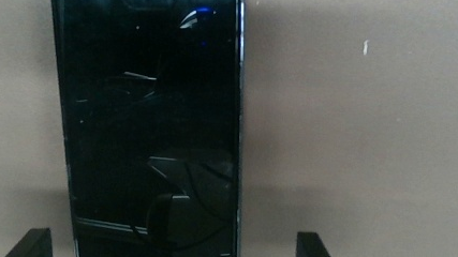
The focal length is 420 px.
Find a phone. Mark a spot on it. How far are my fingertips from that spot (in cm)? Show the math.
Where the fingertips would meet: at (178, 241), depth ≈ 16.4 cm
Phone: at (149, 16), depth ≈ 15.0 cm
Forward = object depth − fingertip depth = 15.0 − 16.4 = -1.4 cm
Right of the fingertips ≈ -0.9 cm
Down from the fingertips ≈ -8.7 cm
Total distance = √(forward² + right² + down²) = √((-1.4)² + (-0.9)² + (-8.7)²) = 8.9 cm
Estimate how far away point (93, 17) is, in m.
0.150
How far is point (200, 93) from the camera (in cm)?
15.8
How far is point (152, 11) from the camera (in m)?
0.150
